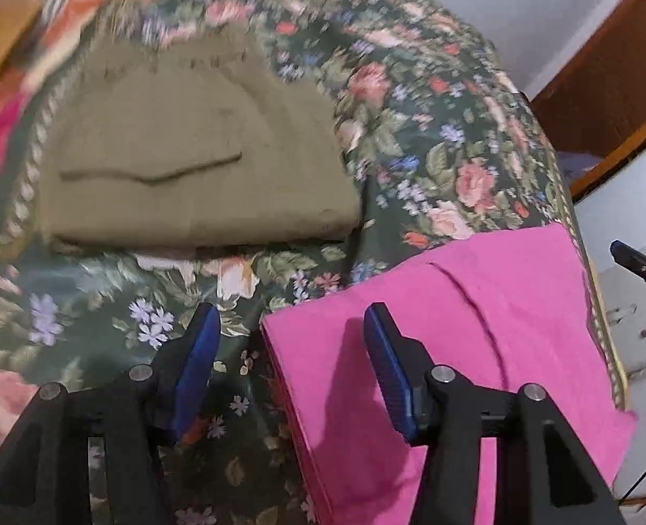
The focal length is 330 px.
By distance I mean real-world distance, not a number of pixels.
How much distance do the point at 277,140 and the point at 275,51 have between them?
0.188 meters

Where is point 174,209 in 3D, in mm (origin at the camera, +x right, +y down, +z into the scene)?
(-81, -28, 163)

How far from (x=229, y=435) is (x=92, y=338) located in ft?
0.287

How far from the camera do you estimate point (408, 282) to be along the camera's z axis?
161 mm

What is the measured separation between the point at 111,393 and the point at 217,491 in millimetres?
120

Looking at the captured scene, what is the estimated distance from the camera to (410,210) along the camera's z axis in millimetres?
256

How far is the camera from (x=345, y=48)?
301mm

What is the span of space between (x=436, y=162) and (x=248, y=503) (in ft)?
0.991

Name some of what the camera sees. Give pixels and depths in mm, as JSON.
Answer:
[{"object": "floral bedspread", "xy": [424, 125], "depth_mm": 284}]

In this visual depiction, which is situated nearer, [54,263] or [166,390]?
[166,390]

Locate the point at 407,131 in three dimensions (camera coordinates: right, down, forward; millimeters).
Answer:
(81, -120, 280)

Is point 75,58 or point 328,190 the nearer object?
point 328,190

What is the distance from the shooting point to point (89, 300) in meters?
0.136

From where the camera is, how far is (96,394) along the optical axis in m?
0.063

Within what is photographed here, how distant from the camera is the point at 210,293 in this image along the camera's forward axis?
18.2cm

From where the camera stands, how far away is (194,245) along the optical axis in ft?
0.570

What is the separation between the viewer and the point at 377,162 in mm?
266

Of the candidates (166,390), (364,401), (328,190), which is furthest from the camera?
(328,190)
